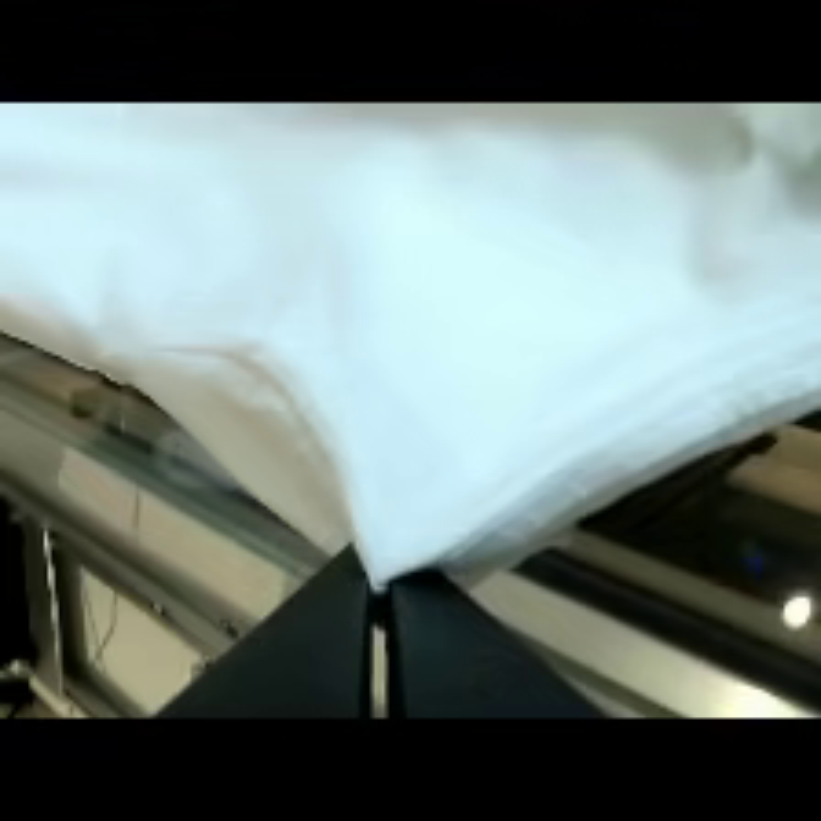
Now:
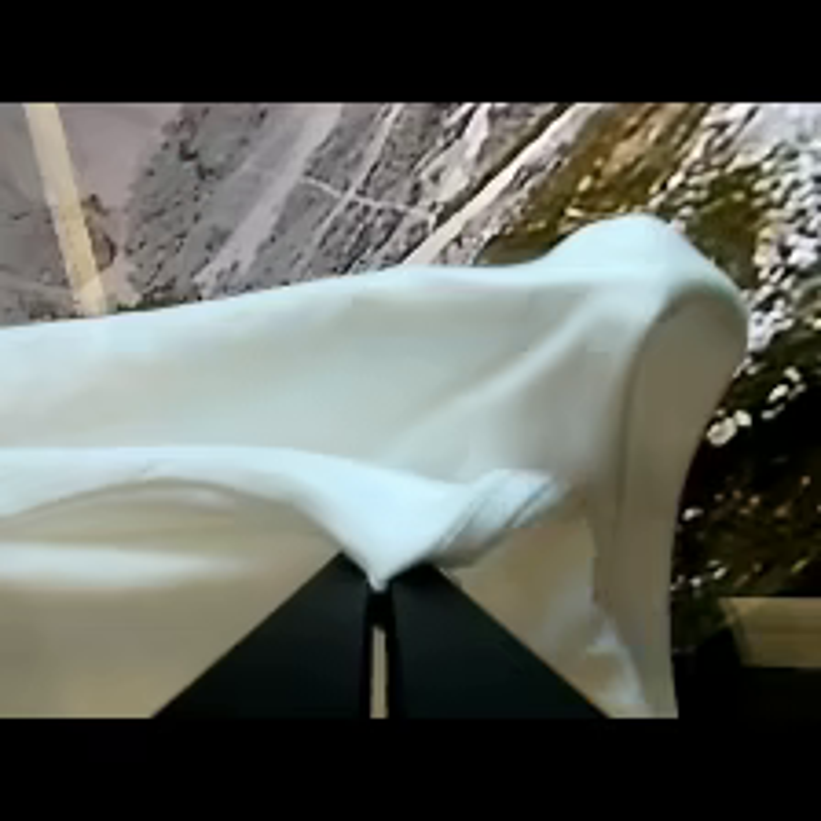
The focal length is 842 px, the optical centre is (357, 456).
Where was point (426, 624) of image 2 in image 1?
on the gripper
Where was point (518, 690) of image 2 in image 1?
on the gripper
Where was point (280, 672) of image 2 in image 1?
on the gripper
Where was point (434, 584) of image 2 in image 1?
on the gripper
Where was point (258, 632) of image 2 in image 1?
on the gripper
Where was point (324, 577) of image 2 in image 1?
on the gripper
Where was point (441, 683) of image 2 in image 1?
on the gripper
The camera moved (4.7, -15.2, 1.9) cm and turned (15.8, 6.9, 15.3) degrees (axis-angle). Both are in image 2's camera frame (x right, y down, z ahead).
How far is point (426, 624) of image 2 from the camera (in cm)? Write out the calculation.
Same point in image 1: it moves with the camera, so can't triangulate
Depth ≈ 12.1 cm
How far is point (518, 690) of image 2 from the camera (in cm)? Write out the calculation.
Same point in image 1: it moves with the camera, so can't triangulate
Depth ≈ 10.0 cm
